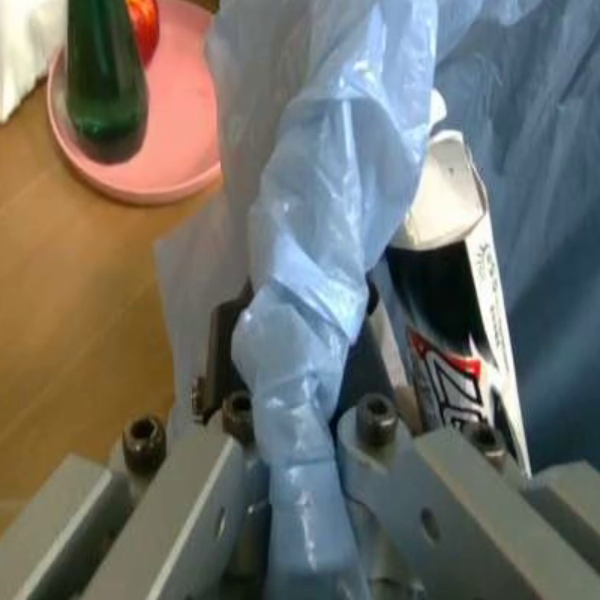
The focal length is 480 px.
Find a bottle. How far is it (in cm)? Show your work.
Location: (105, 101)
Edges: (68, 45), (135, 45)
Size in the image = 135 − 68 = 67 px
Physical size ≈ 5.7 cm
Depth = focal length × physical size / size in the image = 480 × 5.7 / 67 = 40.8 cm
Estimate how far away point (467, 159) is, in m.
0.149
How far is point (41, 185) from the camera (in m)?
0.471
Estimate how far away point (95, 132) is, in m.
0.458
